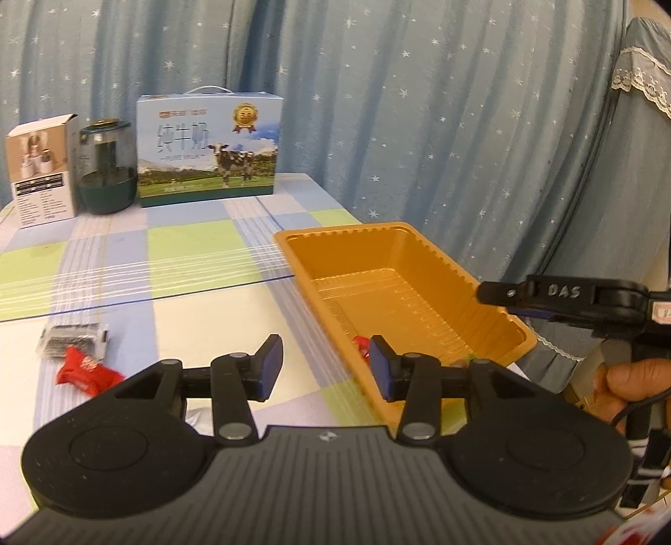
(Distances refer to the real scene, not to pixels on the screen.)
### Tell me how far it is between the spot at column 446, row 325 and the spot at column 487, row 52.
About 841 mm.

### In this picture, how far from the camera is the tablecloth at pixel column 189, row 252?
Somewhere near 421 mm.

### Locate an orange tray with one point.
column 420, row 256

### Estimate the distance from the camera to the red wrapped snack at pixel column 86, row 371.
206 mm or so.

